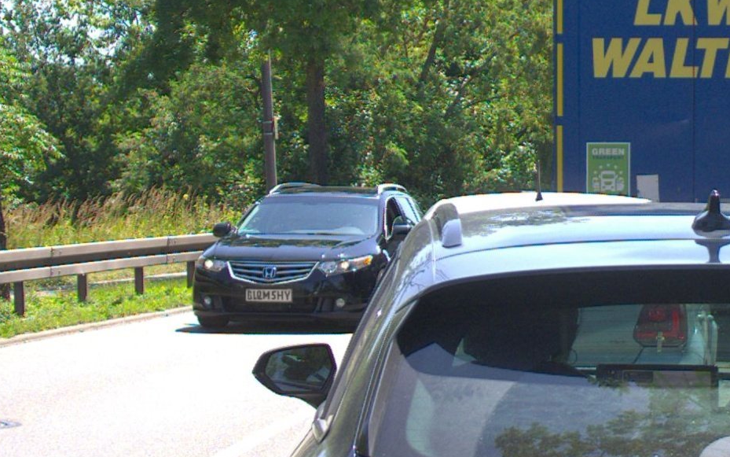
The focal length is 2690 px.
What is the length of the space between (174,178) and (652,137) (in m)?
31.6

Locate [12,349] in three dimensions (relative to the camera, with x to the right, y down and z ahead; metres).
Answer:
(-2.97, 1.01, 22.86)

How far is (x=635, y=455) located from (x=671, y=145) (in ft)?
66.0

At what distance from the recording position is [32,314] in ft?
83.6

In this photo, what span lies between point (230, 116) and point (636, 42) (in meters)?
31.3

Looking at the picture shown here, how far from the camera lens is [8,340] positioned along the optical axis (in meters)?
23.7

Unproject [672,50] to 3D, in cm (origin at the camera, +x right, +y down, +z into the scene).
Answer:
(276, -158, 2405)

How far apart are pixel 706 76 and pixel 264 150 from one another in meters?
29.5

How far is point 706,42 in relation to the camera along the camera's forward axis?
24.0 meters

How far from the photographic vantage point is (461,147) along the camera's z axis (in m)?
54.7

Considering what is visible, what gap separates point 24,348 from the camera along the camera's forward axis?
23.1 metres

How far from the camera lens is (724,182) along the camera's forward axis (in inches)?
945

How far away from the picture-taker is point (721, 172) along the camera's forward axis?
24.0 m

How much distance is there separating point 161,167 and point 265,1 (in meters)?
14.2

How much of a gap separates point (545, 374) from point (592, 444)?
212 millimetres

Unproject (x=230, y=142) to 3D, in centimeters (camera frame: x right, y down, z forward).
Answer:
(-279, -177, 5601)

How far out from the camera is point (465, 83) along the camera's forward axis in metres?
58.0

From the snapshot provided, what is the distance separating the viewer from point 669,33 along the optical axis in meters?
24.1
